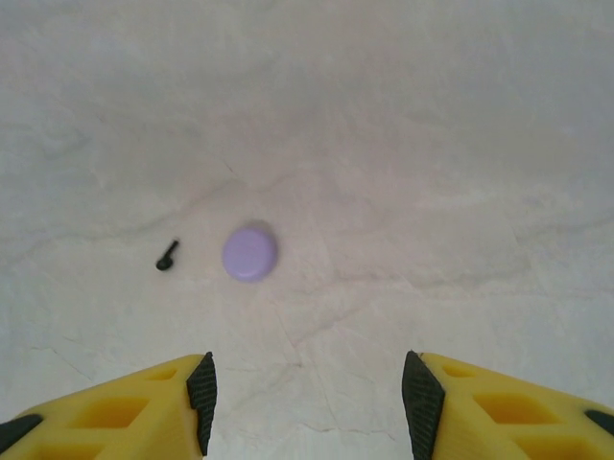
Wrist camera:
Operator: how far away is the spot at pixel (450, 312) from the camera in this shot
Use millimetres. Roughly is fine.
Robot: The depth is 301 millimetres.
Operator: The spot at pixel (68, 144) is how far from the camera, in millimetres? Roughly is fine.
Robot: 447 millimetres.
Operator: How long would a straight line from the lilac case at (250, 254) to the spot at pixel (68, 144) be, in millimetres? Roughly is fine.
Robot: Estimated: 288 millimetres.
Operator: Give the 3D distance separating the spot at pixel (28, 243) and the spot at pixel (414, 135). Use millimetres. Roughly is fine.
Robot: Looks like 433 millimetres.
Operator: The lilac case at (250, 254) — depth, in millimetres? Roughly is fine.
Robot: The lilac case at (250, 254) sits about 335 millimetres away.
